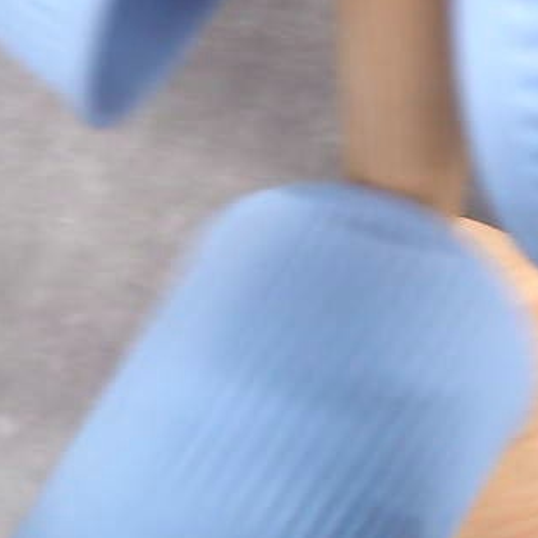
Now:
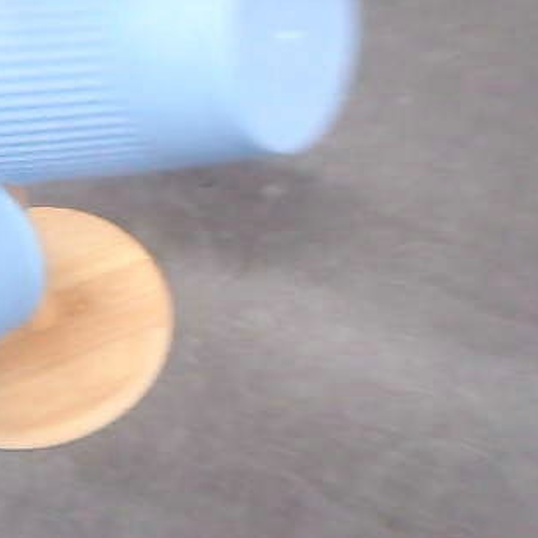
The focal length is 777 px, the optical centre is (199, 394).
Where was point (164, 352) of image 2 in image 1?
out of view
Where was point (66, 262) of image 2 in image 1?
hidden
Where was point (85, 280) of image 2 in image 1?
hidden
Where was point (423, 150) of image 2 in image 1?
out of view
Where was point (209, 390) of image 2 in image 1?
out of view
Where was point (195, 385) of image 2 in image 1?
out of view
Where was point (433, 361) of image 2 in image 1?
out of view
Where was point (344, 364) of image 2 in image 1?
out of view
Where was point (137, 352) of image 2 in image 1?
out of view
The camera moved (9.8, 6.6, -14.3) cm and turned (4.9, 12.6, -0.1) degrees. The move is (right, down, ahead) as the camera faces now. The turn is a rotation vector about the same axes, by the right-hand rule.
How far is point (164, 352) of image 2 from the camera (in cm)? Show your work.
Same point in image 1: out of view, so can't triangulate
Estimated depth ~ 42.6 cm
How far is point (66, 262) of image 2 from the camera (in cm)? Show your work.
Same point in image 1: hidden, so can't triangulate
Estimated depth ~ 43.9 cm
